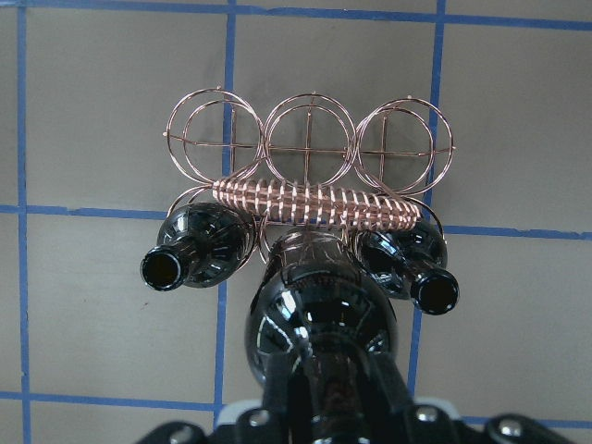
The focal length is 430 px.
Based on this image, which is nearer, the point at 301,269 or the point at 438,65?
the point at 301,269

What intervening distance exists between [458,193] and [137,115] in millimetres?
386

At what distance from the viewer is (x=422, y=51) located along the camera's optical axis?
0.485m

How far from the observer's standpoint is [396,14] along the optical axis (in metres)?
0.481

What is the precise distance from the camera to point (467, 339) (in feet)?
1.710

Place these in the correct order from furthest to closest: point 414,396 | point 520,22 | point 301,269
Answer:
point 414,396 > point 520,22 > point 301,269

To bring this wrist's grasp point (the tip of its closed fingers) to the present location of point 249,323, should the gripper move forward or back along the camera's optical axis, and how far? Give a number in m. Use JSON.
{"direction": "forward", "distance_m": 0.048}

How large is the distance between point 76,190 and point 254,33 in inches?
10.97

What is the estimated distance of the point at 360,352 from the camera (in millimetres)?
159

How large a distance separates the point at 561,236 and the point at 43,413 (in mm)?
676

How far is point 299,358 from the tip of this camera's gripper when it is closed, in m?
0.015

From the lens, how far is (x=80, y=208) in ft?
1.673

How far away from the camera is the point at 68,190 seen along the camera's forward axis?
508 mm

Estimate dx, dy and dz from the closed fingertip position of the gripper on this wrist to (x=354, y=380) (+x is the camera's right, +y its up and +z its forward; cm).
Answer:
(0.7, 0.7, -2.0)

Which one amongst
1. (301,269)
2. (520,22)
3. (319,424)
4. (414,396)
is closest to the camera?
(319,424)

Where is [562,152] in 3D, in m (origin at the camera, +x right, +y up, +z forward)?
(0.304, 0.078, 0.496)

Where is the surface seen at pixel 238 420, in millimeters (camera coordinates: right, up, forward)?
(-17, -53, 111)

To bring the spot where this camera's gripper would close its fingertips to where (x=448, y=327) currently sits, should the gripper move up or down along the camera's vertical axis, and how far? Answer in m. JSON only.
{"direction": "down", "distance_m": 0.072}

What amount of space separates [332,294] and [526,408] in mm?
480

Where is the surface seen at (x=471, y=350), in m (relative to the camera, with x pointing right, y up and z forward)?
(0.208, -0.160, 0.523)

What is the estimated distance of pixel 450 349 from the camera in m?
0.523

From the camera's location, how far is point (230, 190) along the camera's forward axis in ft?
0.622

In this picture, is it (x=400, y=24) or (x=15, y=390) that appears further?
(x=15, y=390)

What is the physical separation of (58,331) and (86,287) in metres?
0.068

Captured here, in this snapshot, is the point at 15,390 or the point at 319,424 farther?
the point at 15,390

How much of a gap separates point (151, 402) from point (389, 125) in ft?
1.473

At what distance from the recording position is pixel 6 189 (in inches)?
20.01
